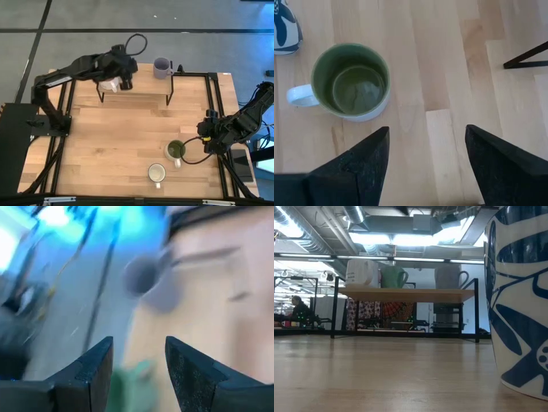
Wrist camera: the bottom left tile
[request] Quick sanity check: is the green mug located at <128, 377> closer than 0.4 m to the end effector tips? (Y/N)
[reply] Y
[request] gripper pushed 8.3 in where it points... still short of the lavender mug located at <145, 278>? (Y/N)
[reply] Y
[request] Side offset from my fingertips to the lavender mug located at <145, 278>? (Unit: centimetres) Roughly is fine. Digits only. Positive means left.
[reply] -4
